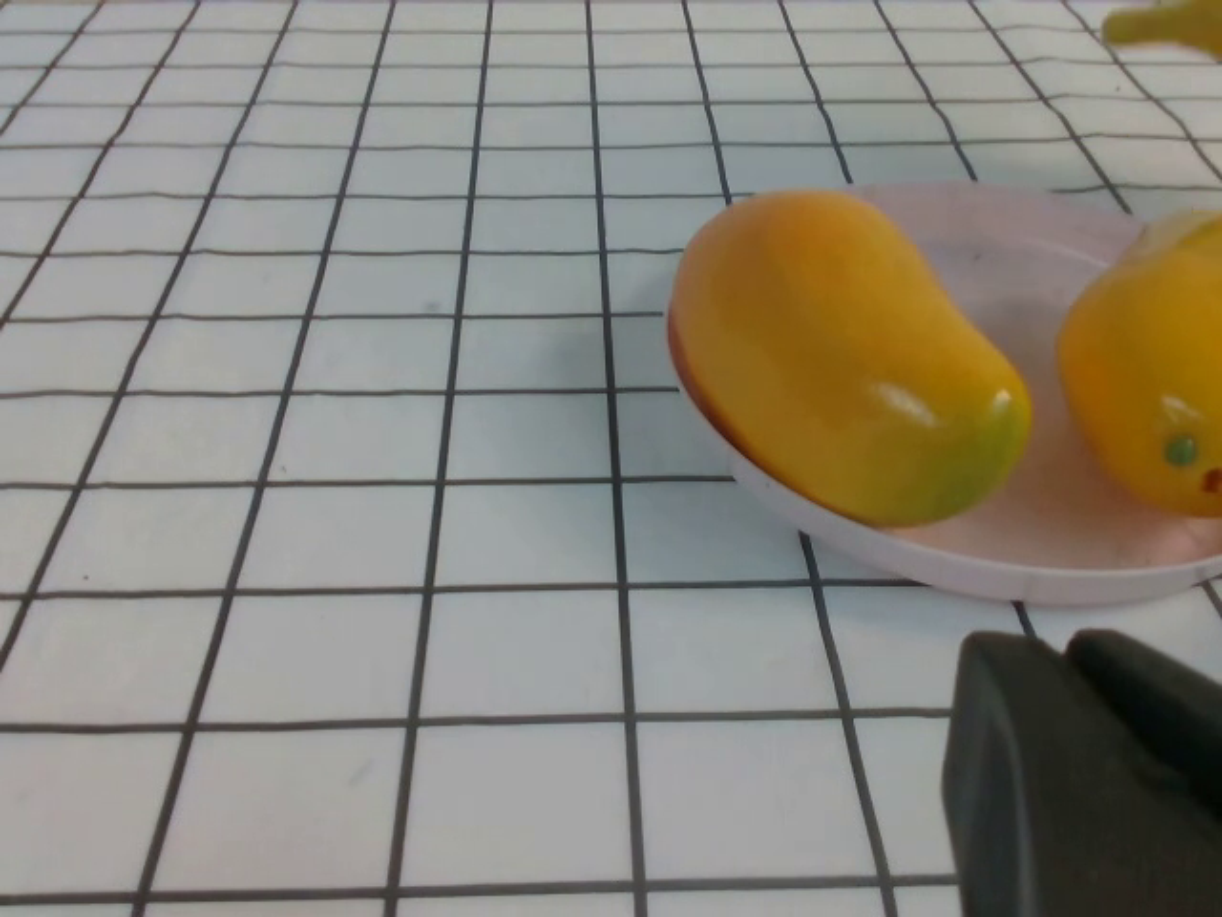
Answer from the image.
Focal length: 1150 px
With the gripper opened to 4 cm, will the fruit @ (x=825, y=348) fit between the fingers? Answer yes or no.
no
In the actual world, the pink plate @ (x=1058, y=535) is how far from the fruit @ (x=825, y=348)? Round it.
approximately 8 cm
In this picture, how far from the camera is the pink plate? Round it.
approximately 30 cm
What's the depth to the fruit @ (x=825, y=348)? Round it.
approximately 27 cm
